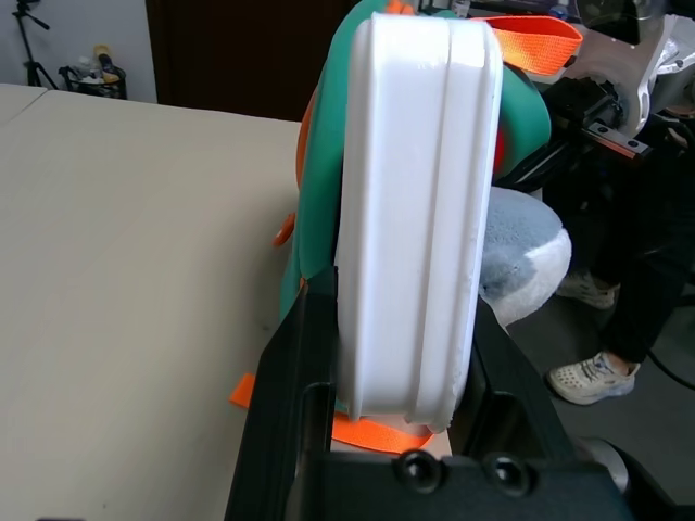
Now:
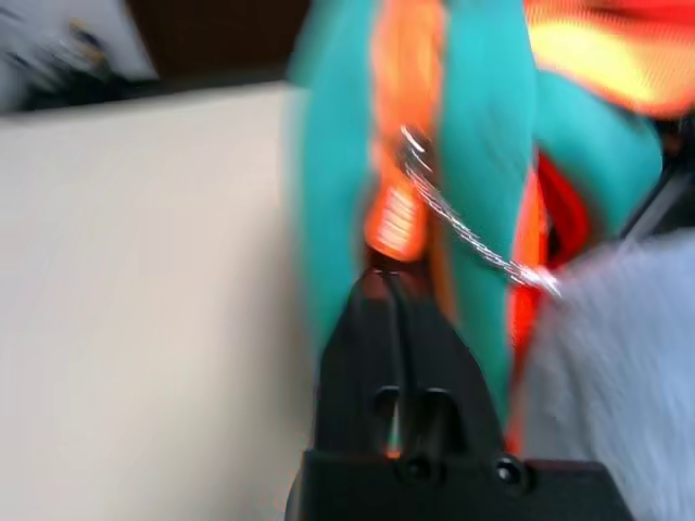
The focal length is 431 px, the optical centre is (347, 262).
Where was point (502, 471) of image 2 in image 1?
on the gripper
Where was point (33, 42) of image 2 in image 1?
[57, 59]
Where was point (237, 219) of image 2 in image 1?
[226, 198]
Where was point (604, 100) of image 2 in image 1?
[513, 62]
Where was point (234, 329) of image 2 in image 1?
[205, 272]
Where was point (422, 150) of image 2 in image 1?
hidden
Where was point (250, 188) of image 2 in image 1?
[243, 180]
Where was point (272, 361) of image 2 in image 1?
[234, 301]
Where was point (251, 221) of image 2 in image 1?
[238, 202]
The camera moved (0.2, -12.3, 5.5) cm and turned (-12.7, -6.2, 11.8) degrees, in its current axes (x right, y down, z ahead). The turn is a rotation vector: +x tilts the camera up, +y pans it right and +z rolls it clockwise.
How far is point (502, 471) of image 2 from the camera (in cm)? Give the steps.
In image 1: it moves with the camera, so can't triangulate
Depth by eye ≈ 6.2 cm
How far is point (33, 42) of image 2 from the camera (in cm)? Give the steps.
In image 1: (57, 59)
Lens distortion: small
Without the rotation = (57, 59) rotated by (12.7, 6.2, -11.8) degrees = (45, 15)
Disparity in y = 15 - 42 = -27 px
Pixels from centre = 15 - 262 = -247 px
Depth = (focal length × move down - pixels from centre × move ahead) / disparity = (431 × (-12.3) - (-247) × 5.5) / (-27) = (-5301.3 - (-1358.5)) / (-27) = -3942.8 / (-27) = 146.0 cm
